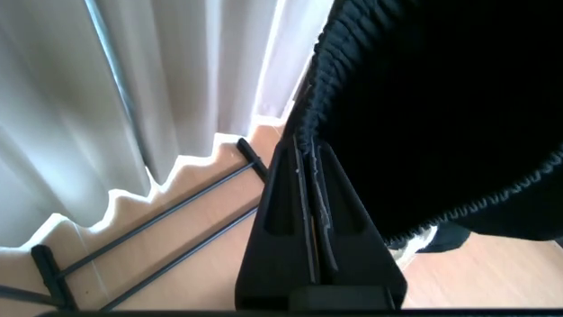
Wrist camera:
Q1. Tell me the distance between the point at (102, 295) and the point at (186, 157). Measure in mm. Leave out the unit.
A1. 508

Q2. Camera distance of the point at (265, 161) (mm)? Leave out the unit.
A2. 1210

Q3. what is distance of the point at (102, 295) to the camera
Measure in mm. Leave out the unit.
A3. 853

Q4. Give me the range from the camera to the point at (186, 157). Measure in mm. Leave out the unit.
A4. 1098

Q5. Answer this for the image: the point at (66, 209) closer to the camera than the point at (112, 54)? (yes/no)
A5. no

